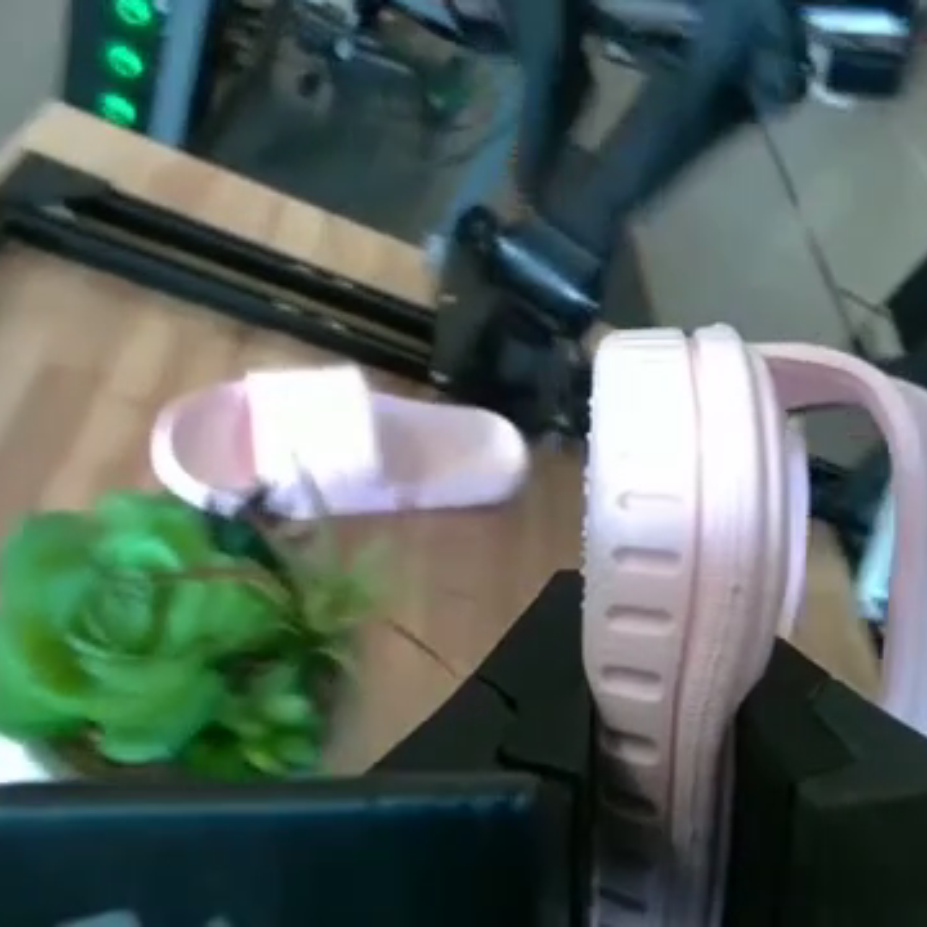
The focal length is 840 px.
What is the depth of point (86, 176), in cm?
61.8
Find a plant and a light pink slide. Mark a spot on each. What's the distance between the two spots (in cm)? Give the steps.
Plant: pixel (160, 632), depth ≈ 28.3 cm
Light pink slide: pixel (276, 428), depth ≈ 51.7 cm
Gap across the image ≈ 9.1 cm
Depth gap = 51.7 − 28.3 = 23.4 cm
Distance = √(gap across the image² + depth gap²) = √(9.1² + 23.4²) = 25.1 cm
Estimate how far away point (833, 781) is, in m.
0.057
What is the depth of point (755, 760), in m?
0.064
